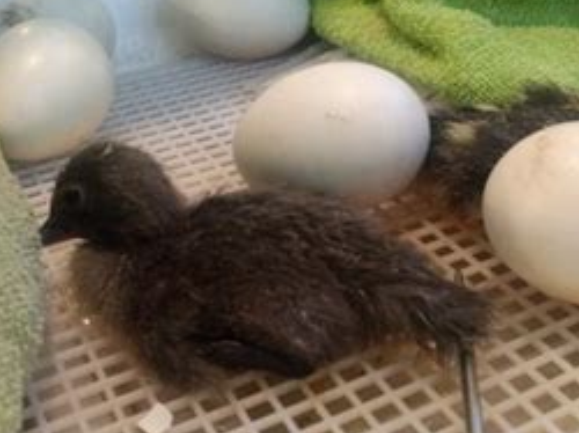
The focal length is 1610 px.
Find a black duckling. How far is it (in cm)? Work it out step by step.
Position in the image: (242, 274)
Endpoints: (42, 228), (482, 329)
Size in the image = sqrt((482 - 42)**2 + (329 - 228)**2) = 451 px
Real size ~ 11.1 cm
Distance from the camera = focal length * real size / size in the image = 1610 * 11.1 / 451 = 39.6 cm
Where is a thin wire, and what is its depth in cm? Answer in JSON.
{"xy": [473, 413], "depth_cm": 38.1}
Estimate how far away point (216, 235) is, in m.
0.40
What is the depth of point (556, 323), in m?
0.42
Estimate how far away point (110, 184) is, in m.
0.41
